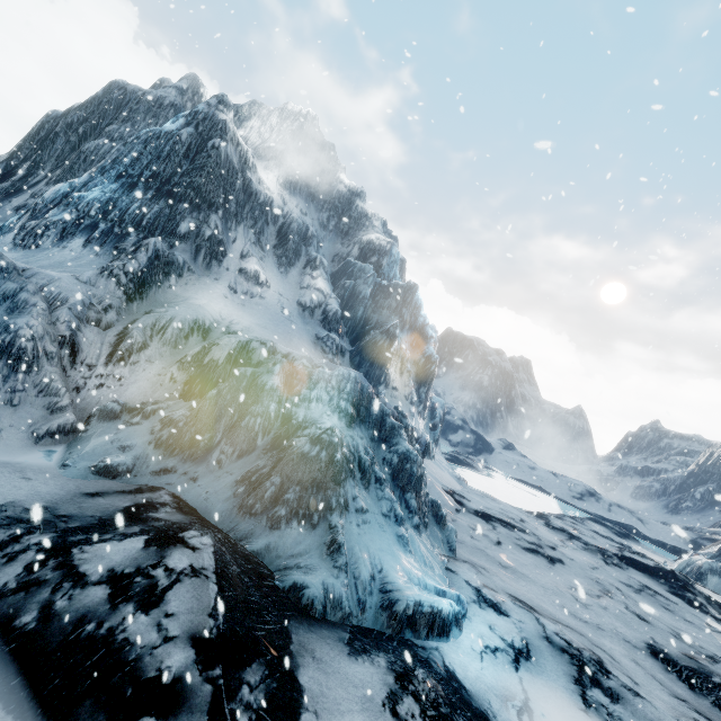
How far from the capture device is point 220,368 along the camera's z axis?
12977 millimetres

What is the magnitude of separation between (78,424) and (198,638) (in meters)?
9.01

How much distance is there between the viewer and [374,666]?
6461 mm

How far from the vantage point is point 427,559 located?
11586mm

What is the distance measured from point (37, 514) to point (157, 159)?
71.7ft

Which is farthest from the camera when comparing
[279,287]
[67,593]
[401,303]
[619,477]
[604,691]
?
[619,477]

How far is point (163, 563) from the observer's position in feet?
20.4

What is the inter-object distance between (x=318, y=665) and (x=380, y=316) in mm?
26175

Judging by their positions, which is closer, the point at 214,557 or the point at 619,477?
the point at 214,557

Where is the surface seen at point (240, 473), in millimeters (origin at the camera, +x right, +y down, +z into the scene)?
(-3599, 3396, 10812)

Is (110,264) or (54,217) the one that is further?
(54,217)

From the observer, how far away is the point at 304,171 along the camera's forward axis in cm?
3644

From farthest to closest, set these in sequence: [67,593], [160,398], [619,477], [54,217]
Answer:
[619,477] > [54,217] > [160,398] > [67,593]

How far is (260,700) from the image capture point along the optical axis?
5004 millimetres

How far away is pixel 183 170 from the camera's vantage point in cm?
2247

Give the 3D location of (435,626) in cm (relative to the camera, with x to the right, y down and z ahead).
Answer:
(179, 636, 861)

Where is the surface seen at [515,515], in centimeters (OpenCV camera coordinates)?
(1038, 1038, 2416)

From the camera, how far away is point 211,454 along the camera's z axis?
11.2 m

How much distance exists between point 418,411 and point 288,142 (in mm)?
28574

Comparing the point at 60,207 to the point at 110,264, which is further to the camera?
the point at 60,207

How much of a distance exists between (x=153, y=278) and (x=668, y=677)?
24.5 meters

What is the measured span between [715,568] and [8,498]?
3994 centimetres

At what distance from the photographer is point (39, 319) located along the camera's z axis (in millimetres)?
11438
